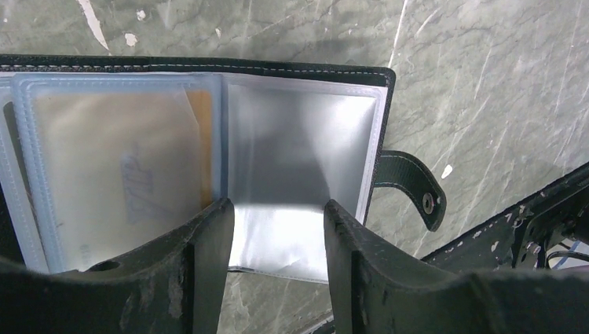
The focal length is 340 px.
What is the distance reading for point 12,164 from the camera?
0.104 meters

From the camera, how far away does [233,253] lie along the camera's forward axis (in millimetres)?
162

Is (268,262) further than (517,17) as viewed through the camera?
No

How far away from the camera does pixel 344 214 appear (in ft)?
0.390

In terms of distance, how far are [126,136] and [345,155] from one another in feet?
0.273

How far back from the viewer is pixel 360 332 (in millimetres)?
74

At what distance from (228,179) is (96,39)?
7.0 centimetres

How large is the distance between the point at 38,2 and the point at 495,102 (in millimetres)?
244

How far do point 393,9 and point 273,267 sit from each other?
0.135m

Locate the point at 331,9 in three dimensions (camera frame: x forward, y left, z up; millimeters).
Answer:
(144, -16, 67)

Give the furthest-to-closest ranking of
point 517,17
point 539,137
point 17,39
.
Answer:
point 539,137 > point 517,17 > point 17,39

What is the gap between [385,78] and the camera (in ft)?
0.428

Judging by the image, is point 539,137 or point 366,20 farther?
point 539,137

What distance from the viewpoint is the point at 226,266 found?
136 millimetres

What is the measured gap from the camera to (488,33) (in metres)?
0.194

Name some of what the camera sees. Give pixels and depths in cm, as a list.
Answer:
- tan-orange card (206, 146): 13.3 cm

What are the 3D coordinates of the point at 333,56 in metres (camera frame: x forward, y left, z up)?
(0.154, -0.018, 0.050)

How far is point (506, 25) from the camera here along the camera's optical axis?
19.8 centimetres
